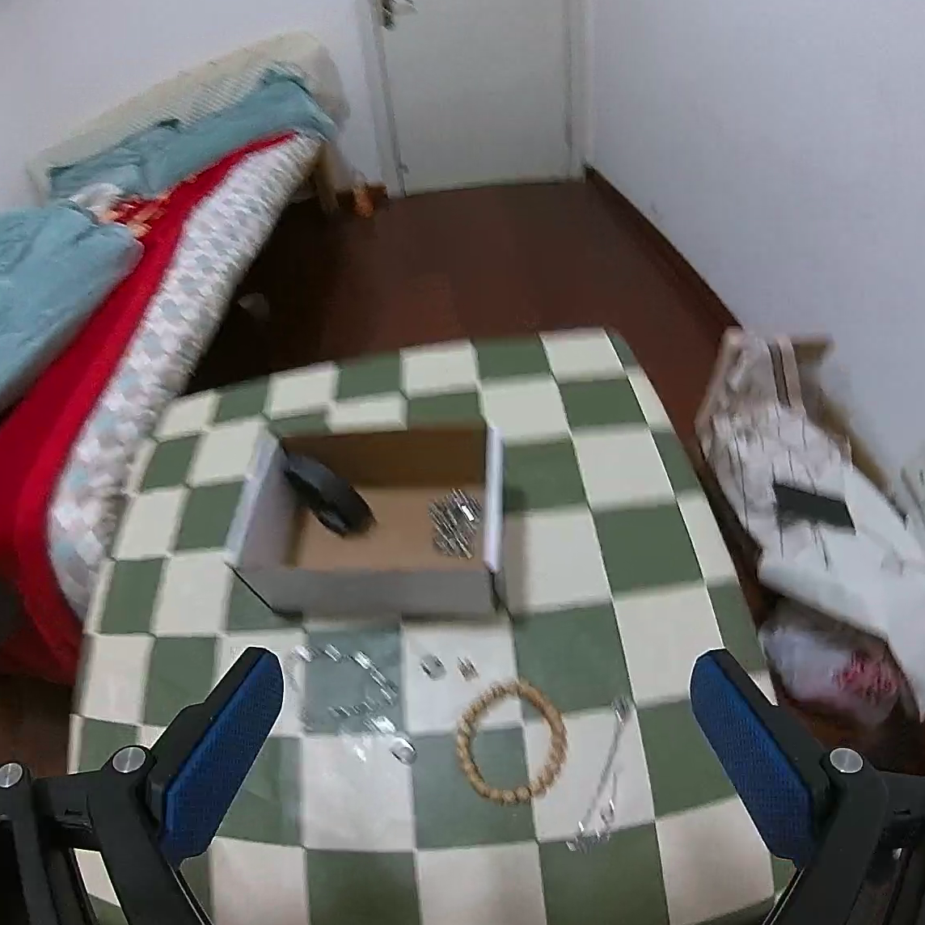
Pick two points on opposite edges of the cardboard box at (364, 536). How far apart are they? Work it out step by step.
Actual span ≈ 13.3 cm
Endpoints: (364, 433), (364, 614)
Apparent span = 614 - 433 = 181 px
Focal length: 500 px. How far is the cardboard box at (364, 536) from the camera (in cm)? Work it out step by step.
Distance = focal length * actual span / apparent span = 500 * 13.3 / 181 = 36.7 cm
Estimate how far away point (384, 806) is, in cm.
26.8
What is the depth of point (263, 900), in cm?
22.6
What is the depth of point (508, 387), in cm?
47.1
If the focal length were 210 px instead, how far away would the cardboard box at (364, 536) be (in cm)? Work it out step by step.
Distance = focal length * actual span / apparent span = 210 * 13.3 / 181 = 15.4 cm
